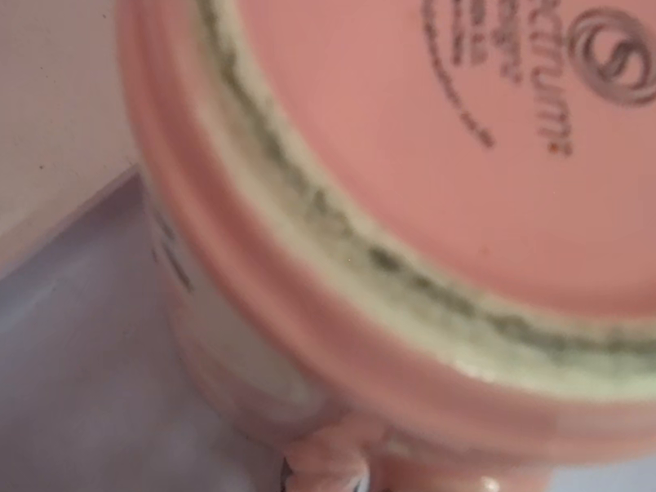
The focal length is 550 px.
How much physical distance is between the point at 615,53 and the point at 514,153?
1.9cm

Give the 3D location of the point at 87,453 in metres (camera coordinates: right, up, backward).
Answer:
(-0.060, -0.048, -0.138)

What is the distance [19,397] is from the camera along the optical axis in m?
0.138

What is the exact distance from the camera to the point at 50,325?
0.145 metres

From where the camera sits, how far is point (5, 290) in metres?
0.142

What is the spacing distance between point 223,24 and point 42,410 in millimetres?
125

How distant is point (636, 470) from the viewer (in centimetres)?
16.9

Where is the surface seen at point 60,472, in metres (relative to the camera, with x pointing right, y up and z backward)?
(-0.066, -0.052, -0.135)

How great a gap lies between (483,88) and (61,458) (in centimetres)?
13.2

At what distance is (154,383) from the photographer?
0.479ft

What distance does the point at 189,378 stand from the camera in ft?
0.485

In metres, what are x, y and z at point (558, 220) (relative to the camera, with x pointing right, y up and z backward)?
(0.021, 0.002, -0.050)

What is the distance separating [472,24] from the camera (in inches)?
2.22

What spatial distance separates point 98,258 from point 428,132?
0.414 feet

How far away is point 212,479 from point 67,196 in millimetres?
85

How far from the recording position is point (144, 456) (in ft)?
0.460

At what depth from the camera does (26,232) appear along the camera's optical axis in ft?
0.502
